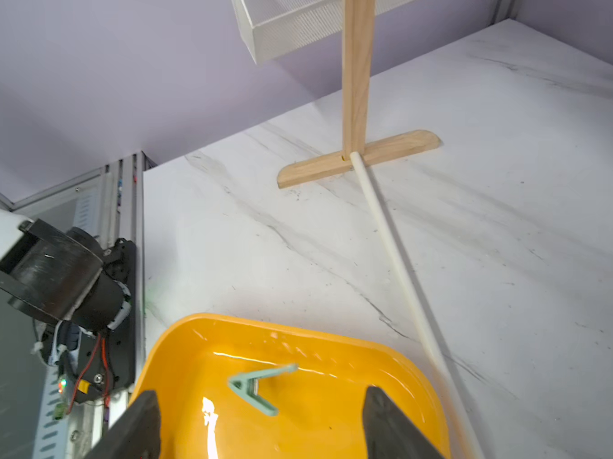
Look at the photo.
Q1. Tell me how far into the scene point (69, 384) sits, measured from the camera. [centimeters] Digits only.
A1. 30.7

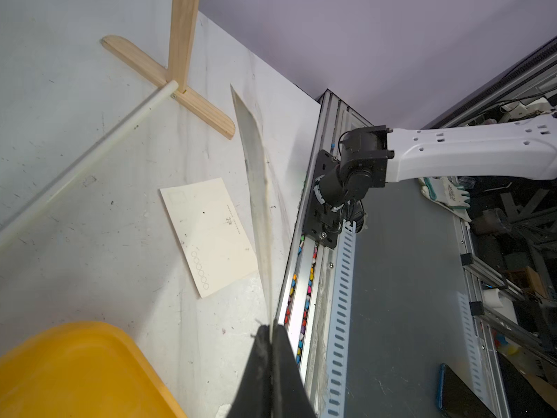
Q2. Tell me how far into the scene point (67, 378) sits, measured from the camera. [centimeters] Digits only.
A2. 20.5

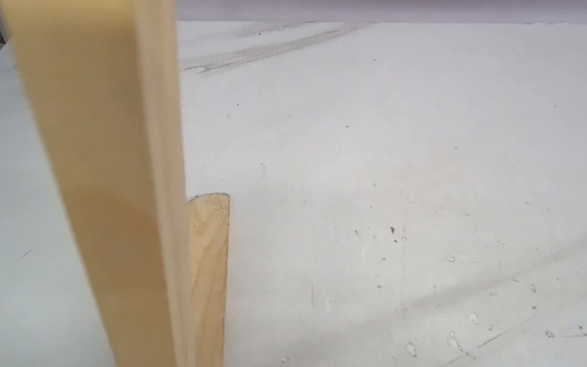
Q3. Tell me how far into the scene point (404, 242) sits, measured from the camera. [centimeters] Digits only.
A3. 22.9

